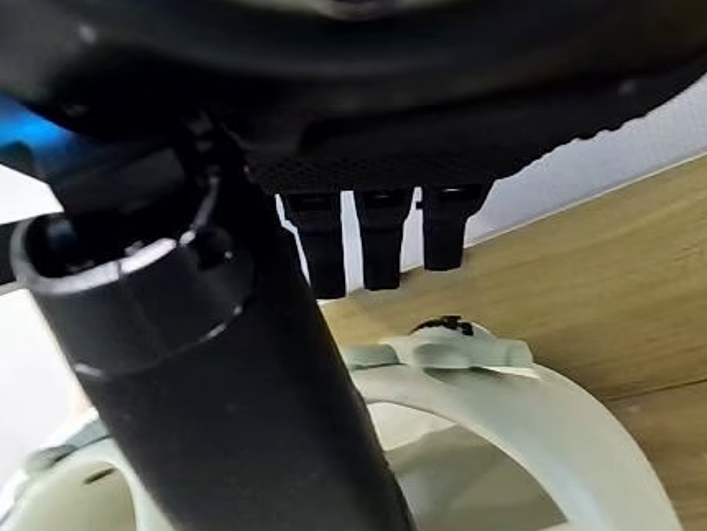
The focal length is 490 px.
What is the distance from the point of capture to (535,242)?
0.482 feet

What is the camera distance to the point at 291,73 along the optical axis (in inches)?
1.95

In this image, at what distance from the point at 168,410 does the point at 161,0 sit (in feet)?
0.14

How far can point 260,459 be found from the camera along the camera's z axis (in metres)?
0.06

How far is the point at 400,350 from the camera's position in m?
0.12

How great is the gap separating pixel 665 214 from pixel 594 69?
9.2 cm

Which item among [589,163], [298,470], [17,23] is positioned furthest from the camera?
[589,163]

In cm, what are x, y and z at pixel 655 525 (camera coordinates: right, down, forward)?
(5.6, 4.8, 9.2)

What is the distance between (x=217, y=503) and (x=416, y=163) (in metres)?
0.06

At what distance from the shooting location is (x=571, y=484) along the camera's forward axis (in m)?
0.09

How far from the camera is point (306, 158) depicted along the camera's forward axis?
68 mm

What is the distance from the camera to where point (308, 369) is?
0.07 meters

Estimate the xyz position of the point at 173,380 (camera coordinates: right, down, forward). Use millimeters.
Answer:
(-21, 13, 55)

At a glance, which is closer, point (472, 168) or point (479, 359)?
point (472, 168)

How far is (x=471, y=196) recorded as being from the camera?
11.7 centimetres

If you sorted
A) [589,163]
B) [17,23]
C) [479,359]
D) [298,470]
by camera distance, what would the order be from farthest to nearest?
1. [589,163]
2. [479,359]
3. [298,470]
4. [17,23]

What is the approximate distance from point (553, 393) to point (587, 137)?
0.06 metres

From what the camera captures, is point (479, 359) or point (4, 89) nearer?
point (4, 89)

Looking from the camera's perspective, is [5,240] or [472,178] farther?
[5,240]

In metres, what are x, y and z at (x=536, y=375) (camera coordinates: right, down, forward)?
(0.040, 0.024, 0.110)

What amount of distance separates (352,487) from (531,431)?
39 mm

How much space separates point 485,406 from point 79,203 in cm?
7.9

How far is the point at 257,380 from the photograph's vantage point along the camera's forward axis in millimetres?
59
